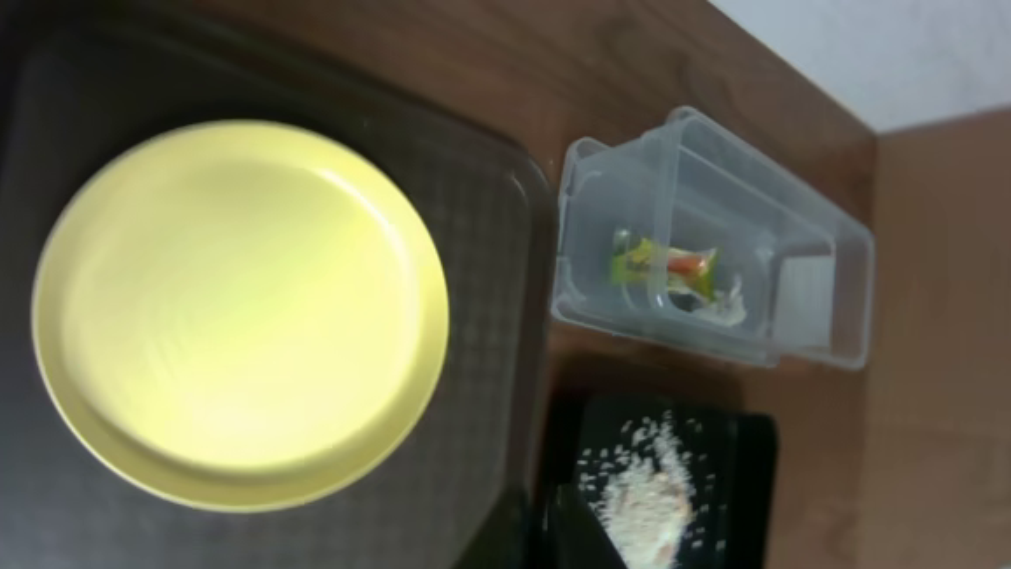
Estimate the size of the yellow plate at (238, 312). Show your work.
Physical span ≈ 18.8 cm
Edges: (239, 121), (239, 510)
Span in pixels = 510 − 121 = 389 px
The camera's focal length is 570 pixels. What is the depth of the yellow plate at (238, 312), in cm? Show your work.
Distance from the camera = focal length × physical span / span in pixels = 570 × 18.8 / 389 = 27.5 cm
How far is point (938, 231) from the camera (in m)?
0.74
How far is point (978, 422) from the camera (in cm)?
69.0
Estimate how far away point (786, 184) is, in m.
0.44
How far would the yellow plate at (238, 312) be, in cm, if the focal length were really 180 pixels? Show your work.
Distance from the camera = focal length × physical span / span in pixels = 180 × 18.8 / 389 = 8.7 cm
